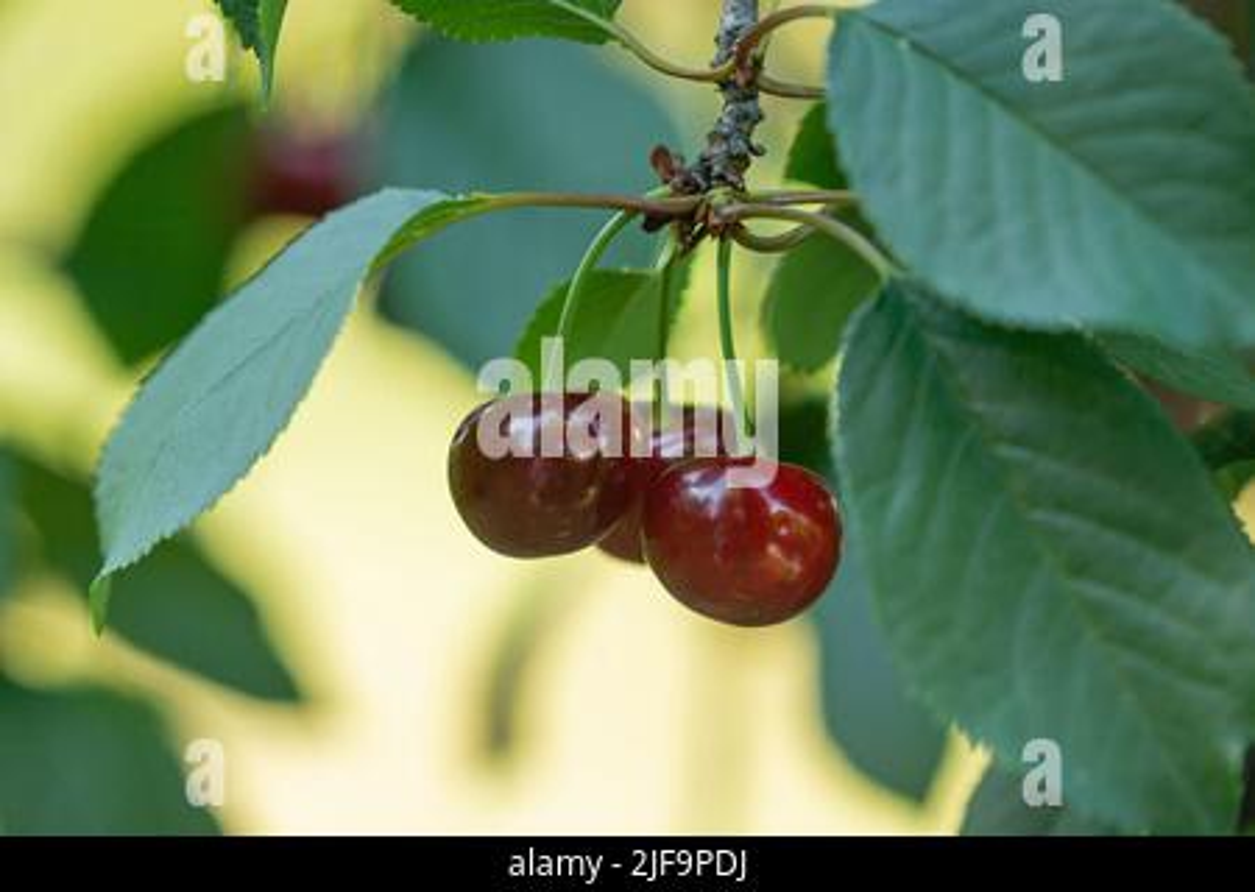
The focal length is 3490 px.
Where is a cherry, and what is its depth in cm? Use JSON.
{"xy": [743, 539], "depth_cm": 40.6}
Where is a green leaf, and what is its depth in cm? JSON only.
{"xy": [246, 372], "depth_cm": 39.1}
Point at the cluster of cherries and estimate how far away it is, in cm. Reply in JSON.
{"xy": [648, 500], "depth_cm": 41.9}
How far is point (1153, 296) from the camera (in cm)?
35.1
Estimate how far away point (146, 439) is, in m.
0.408
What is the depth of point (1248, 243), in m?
0.355
